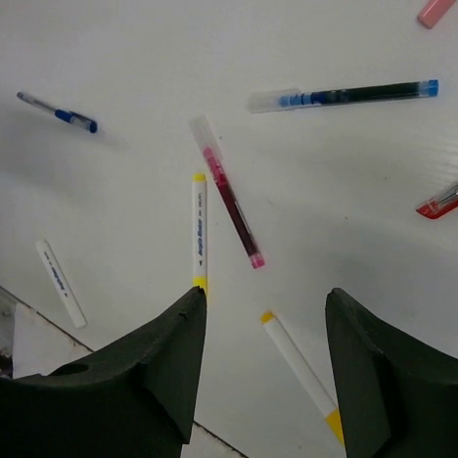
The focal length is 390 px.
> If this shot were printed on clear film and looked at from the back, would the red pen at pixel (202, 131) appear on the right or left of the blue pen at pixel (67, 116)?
left
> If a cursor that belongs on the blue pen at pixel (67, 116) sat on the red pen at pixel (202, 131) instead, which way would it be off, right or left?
right
